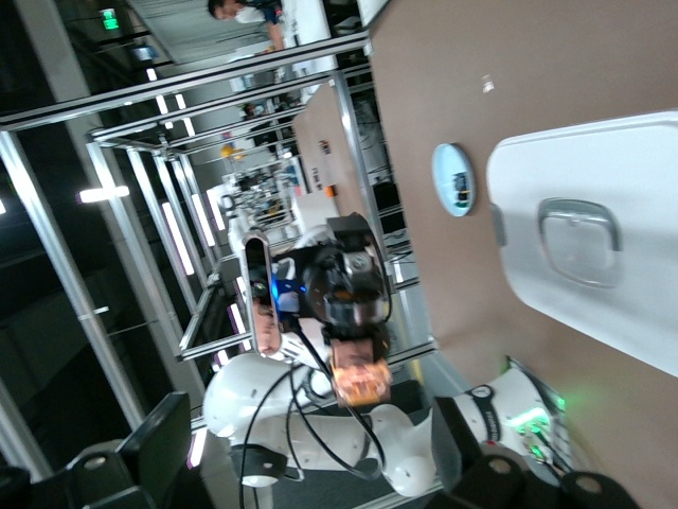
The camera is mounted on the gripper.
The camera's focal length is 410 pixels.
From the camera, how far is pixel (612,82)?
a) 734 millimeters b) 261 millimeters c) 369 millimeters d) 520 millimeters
d
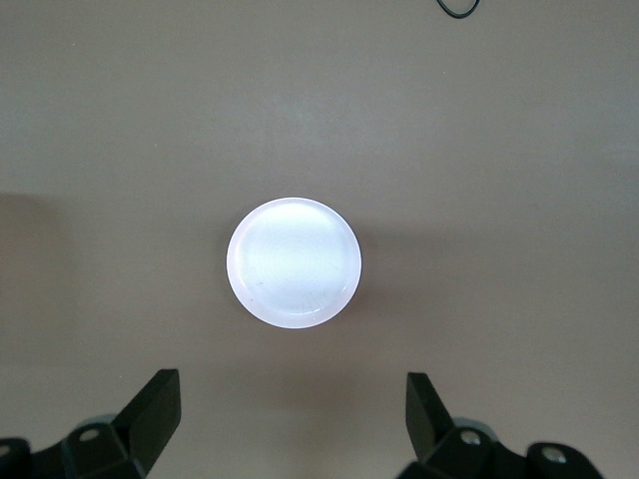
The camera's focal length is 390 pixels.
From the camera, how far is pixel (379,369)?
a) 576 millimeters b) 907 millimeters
a
